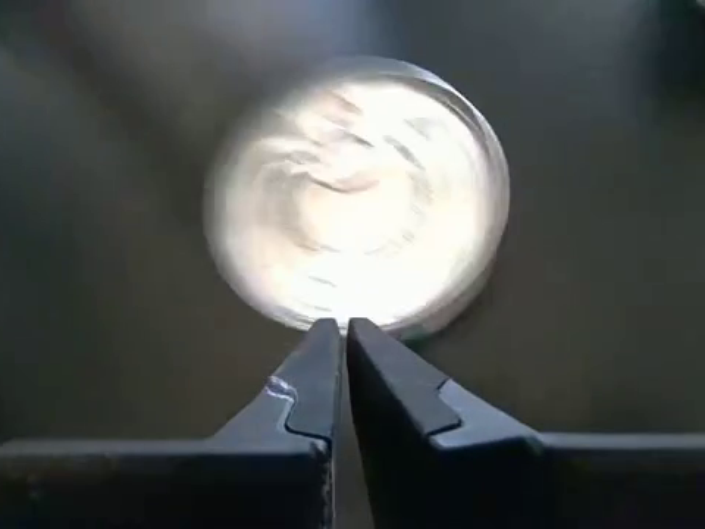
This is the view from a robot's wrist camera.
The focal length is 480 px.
<question>How far is the spot at (595, 299) from where the picture was taken?
A. 4.0 centimeters B. 2.1 centimeters C. 7.6 centimeters D. 14.7 centimeters</question>
<answer>D</answer>
<question>How far is the spot at (489, 25) from where the picture was taken?
A. 37.8 centimeters B. 4.2 centimeters C. 18.1 centimeters D. 8.7 centimeters</question>
<answer>C</answer>
<question>How far is the spot at (196, 132) from where the picture was taken?
A. 32.6 centimeters B. 20.1 centimeters</question>
<answer>B</answer>
